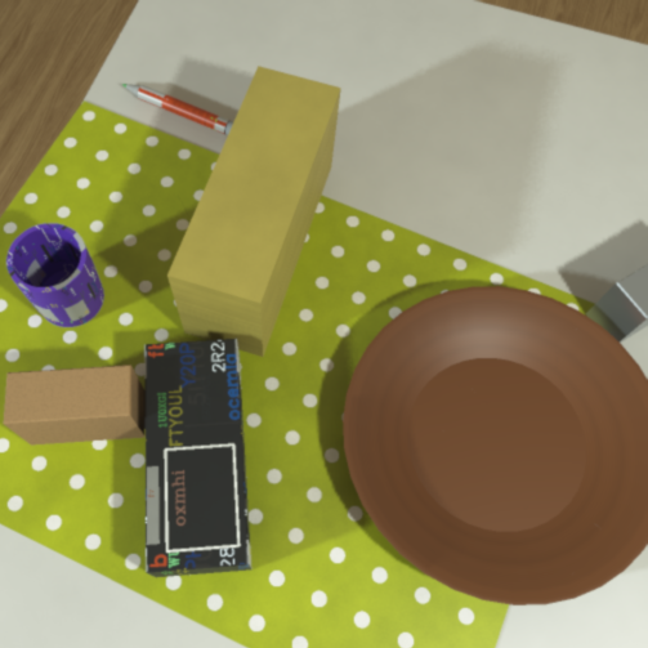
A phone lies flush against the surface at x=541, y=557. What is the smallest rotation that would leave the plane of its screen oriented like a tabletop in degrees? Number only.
29

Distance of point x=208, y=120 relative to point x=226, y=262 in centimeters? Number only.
17.5

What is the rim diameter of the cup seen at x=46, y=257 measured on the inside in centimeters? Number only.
4.1

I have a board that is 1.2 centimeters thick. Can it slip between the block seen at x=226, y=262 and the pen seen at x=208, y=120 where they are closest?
yes

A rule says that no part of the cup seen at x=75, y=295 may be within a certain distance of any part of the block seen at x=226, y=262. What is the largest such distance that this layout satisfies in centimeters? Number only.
5.8

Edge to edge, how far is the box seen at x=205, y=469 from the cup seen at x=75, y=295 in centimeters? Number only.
5.2

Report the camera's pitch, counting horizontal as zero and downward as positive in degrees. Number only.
66

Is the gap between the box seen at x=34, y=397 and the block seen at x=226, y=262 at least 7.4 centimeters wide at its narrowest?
no

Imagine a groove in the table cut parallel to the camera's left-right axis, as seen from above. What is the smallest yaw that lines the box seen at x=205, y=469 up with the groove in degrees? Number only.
84

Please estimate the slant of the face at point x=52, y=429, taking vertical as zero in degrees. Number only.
0

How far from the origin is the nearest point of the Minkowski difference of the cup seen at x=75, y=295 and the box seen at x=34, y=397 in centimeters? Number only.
4.7

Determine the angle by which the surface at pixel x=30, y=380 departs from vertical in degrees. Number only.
90

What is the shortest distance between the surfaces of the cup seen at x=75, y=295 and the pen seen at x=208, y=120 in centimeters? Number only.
14.1

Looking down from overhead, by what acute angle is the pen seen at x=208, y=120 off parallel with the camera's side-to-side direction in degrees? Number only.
25

